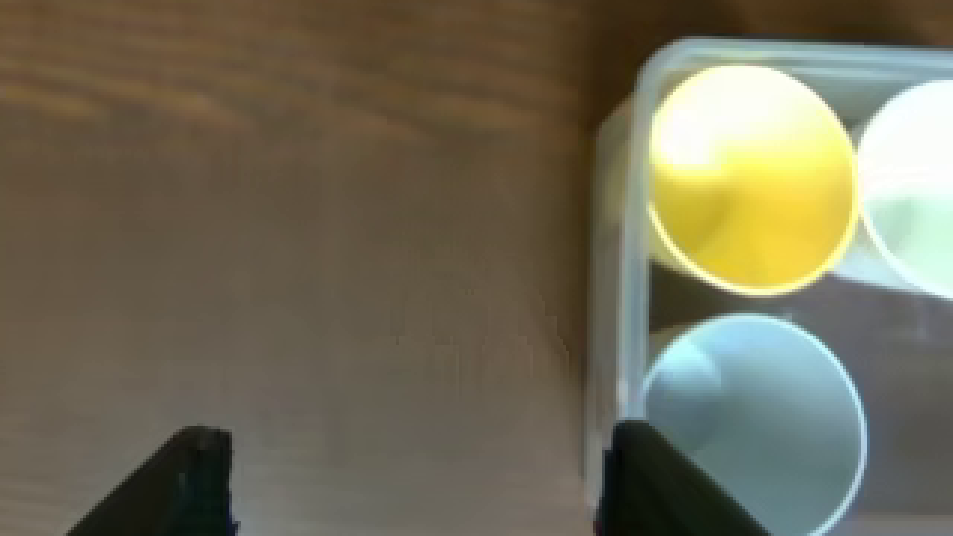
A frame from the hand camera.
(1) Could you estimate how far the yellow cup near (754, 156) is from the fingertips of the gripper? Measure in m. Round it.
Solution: 0.30 meters.
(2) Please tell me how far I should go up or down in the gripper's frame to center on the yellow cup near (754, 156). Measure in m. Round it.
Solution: 0.09 meters down.
